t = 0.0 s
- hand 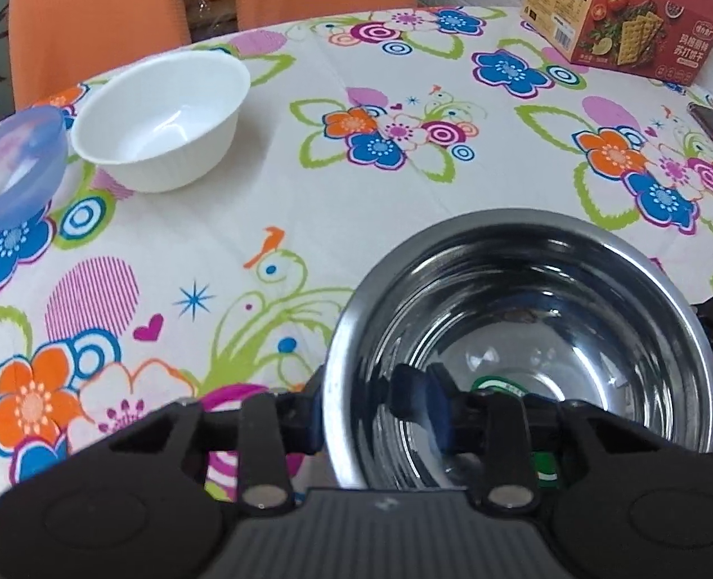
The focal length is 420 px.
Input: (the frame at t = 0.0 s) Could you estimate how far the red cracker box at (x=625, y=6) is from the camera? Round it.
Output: Roughly 28 cm from the viewpoint.
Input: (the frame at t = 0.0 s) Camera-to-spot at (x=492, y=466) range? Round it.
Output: The spot at (x=492, y=466) sits about 7 cm away.
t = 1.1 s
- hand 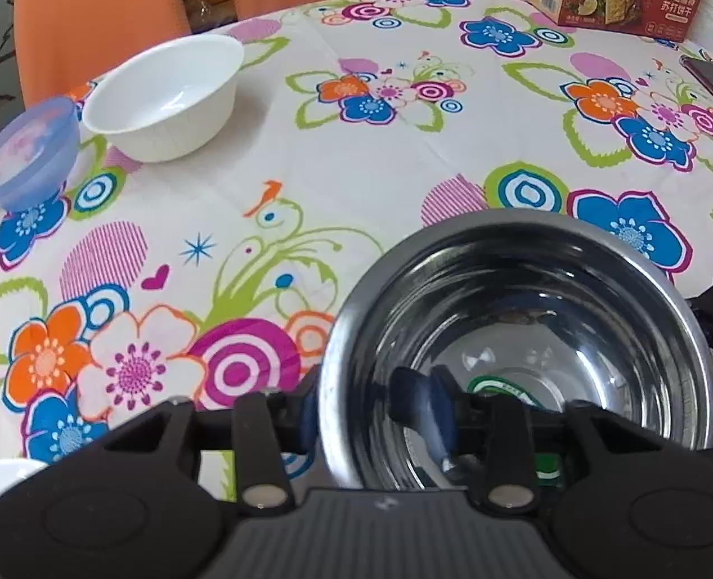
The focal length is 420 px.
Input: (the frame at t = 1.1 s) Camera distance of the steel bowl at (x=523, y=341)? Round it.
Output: Somewhere near 16 cm.
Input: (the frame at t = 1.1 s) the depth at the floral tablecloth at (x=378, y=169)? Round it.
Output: It's about 23 cm away.
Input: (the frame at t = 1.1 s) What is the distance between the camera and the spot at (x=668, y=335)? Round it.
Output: Roughly 12 cm from the viewpoint.
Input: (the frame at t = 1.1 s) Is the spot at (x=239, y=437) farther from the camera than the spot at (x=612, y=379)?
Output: no
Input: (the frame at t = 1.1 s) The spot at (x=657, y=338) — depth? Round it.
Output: That's 13 cm.
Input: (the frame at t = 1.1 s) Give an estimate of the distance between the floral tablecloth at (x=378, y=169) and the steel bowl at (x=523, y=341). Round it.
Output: Approximately 13 cm.
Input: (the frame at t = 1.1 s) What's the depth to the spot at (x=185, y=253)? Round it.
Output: The camera is 21 cm from the spot at (x=185, y=253).
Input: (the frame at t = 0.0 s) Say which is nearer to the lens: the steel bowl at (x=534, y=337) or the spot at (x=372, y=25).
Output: The nearer one is the steel bowl at (x=534, y=337).
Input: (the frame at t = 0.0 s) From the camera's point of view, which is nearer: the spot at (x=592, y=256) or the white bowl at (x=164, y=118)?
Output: The spot at (x=592, y=256) is closer to the camera.
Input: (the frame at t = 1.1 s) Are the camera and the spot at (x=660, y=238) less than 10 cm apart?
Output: no
